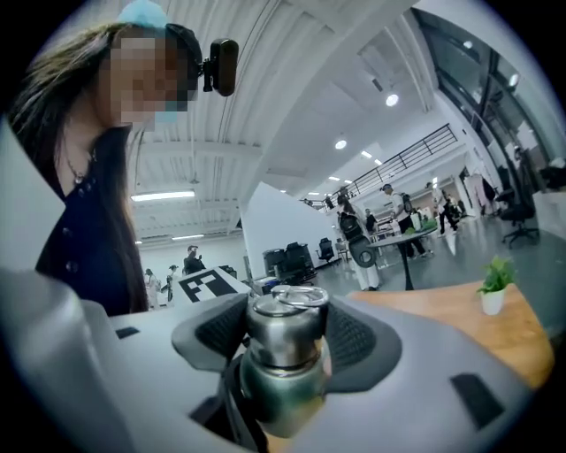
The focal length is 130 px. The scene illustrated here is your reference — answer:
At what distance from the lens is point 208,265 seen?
4.572 m

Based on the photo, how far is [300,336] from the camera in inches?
2.29

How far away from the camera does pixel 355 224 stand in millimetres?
1819

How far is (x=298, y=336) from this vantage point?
58mm

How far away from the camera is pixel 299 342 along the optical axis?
5.8cm

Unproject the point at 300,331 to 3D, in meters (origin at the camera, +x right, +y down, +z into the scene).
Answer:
(0.008, 0.054, 0.059)

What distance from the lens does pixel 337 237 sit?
473.1 centimetres

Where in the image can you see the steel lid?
(285, 326)

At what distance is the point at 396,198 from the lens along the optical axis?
1.974 meters

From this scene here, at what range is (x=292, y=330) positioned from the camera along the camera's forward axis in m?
0.058
